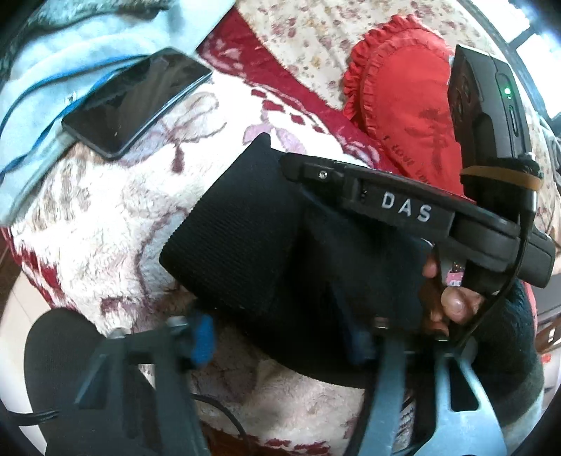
Which is further into the scene, the red frilled heart cushion near <407, 102> or the spot at pixel <97, 271>?
=> red frilled heart cushion near <407, 102>
Looking at this photo, is the black phone near <137, 102> farther from the camera than the spot at pixel <239, 88>? Return a boolean.
=> false
I'm wondering how far the red frilled heart cushion near <407, 102> is from the spot at pixel <353, 171>. Answer in cm.
=> 34.2
Give the depth of the spot at pixel <264, 413> relative to the camera. Answer in cm.
=> 11.0
How far off is the spot at pixel <185, 191> from whoever took this picture in cm?
=> 13.1
From where the camera stands, is the spot at pixel <113, 230> or the spot at pixel <133, 132> closer?
=> spot at pixel <113, 230>
